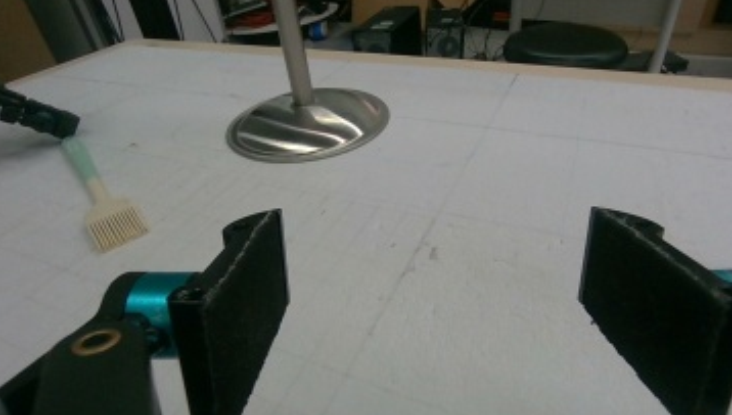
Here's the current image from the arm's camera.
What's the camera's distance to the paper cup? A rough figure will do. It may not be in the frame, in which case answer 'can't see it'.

can't see it

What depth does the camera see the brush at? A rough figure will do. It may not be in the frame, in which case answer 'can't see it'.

Close to 33 cm.

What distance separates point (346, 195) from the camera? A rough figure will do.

31 cm.

